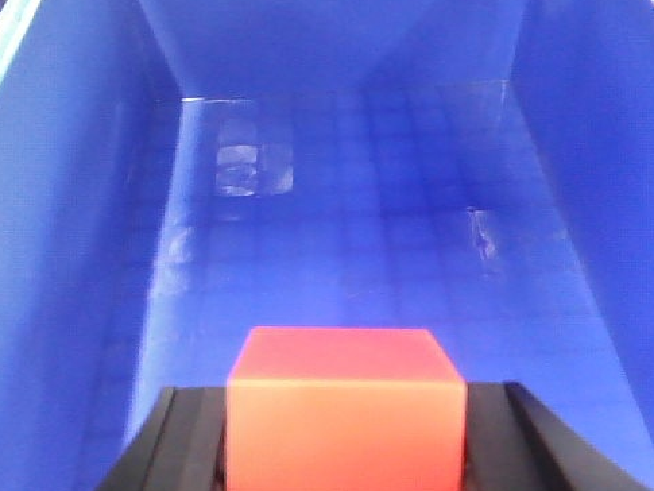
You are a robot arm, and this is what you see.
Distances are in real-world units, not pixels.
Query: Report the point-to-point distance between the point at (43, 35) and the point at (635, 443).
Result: 0.380 metres
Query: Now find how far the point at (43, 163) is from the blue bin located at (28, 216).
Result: 0.035 metres
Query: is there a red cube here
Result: yes
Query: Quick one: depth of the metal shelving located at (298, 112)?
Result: not in frame
